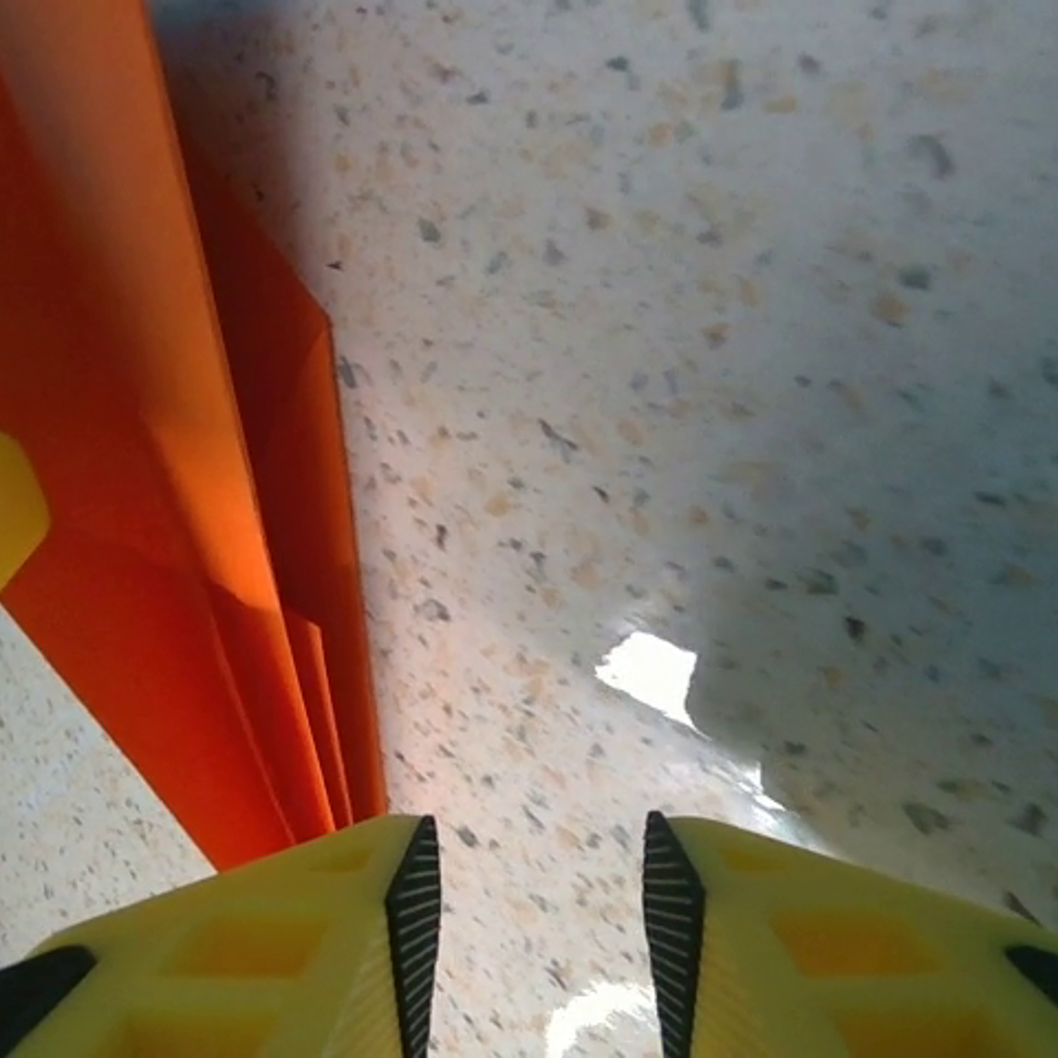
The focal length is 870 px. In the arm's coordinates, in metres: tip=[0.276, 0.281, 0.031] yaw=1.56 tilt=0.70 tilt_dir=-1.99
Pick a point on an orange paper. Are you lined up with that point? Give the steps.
Orange paper: pixel (206, 693)
Where the gripper would land if lowered straight down: (653, 777)
Offset right in the picture ≈ -0.091 m
Offset up in the picture ≈ -0.007 m (measured parallel to the ground, though from here the point appears above the landing spot)
Picture right, in the arm's axes = (cos(yaw), sin(yaw)) = (cos(1.56), sin(1.56)) = (0.011, 1.000)
Picture up, in the arm's axes = (-sin(yaw), cos(yaw)) = (-1.000, 0.011)
Move = offset right * picture right + offset up * picture up = -0.091 * (0.011, 1.000) + (-0.007) * (-1.000, 0.011) = (0.006, -0.091) m
Target = tip + move = (0.276, 0.281) + (0.006, -0.091) = (0.282, 0.190) m
Length of the move = sqrt(0.006^2 + (-0.091)^2) = 0.091 m
Lined up (within 0.02 m)? 0.091 >= 0.02, so no
